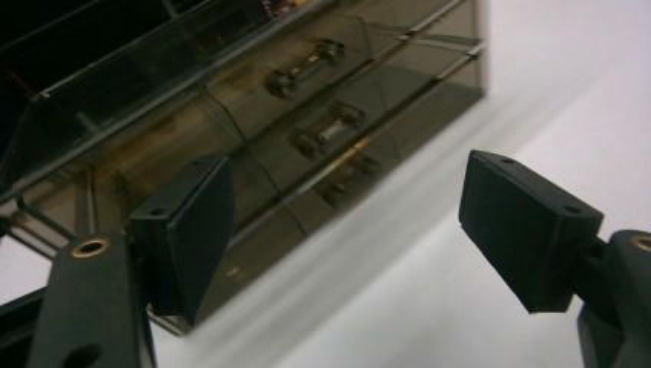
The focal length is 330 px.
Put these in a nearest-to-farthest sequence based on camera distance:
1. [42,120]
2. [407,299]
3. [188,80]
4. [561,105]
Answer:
[188,80] → [407,299] → [42,120] → [561,105]

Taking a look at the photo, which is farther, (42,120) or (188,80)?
(42,120)

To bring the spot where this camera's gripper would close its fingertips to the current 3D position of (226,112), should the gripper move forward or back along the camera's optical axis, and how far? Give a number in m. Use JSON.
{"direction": "forward", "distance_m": 0.021}

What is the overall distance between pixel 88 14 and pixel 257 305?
969 millimetres

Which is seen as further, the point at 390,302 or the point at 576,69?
the point at 576,69

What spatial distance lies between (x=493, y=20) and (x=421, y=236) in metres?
0.240

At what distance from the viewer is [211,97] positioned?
0.416 feet

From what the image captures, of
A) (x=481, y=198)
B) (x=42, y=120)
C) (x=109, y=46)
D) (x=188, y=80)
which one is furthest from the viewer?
(x=109, y=46)

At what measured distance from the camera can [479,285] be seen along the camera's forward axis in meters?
0.142

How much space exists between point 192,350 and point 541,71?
0.899 ft

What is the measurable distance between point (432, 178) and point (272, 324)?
116mm

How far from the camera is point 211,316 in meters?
0.175

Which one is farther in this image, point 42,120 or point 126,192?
point 42,120

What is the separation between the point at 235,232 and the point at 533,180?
0.123 meters

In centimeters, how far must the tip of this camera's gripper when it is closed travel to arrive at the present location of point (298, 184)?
6.0

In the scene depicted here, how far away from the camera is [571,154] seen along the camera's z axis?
173 millimetres

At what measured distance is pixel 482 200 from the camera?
9.6cm

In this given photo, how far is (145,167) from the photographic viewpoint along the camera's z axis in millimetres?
125

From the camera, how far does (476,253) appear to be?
152 mm

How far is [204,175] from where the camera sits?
0.291 feet

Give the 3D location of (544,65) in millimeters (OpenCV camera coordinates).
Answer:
(153, -83, 231)

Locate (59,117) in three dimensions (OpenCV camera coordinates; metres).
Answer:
(-0.147, -0.037, 0.183)

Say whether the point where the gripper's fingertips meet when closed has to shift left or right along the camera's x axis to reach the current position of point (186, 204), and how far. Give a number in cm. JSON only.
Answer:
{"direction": "left", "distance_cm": 4.2}

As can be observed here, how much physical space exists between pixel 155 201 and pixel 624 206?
18.4 centimetres

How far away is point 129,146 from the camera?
0.119 m

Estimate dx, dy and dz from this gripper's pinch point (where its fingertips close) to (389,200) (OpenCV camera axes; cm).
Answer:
(2.7, 0.7, 7.9)

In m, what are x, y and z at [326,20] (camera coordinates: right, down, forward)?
(0.000, -0.068, 0.138)
